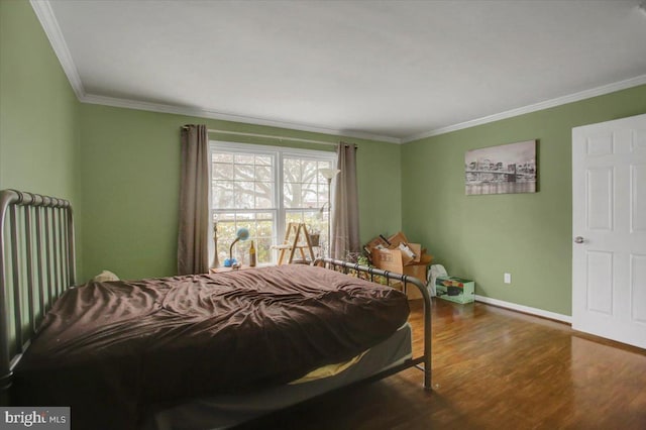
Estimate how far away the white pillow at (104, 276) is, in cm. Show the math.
Endpoints: (92, 279), (119, 278)
Real span ~ 24.3 cm
Apparent span = sqrt((119 - 92)**2 + (279 - 278)**2) = 27 px
Focal length ~ 320 px
Depth = focal length * real span / apparent span = 320 * 24.3 / 27 = 288.0 cm
